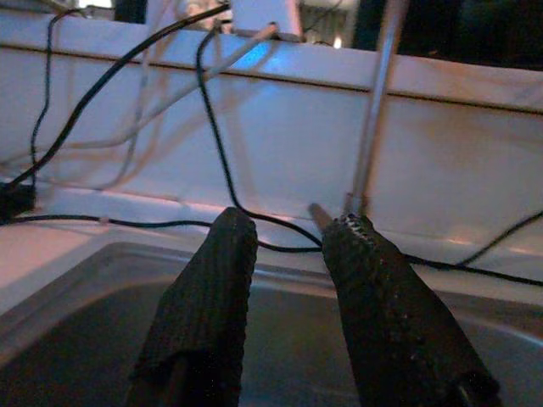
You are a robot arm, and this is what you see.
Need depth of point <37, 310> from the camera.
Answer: around 26.1 cm
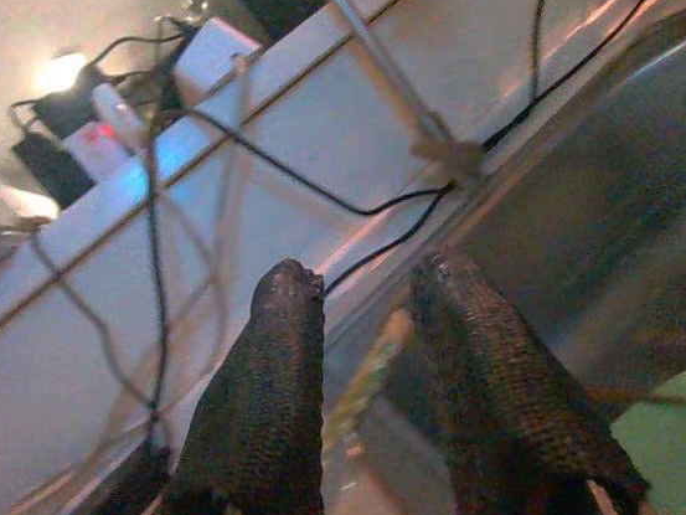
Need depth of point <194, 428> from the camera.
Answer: around 6.6 cm
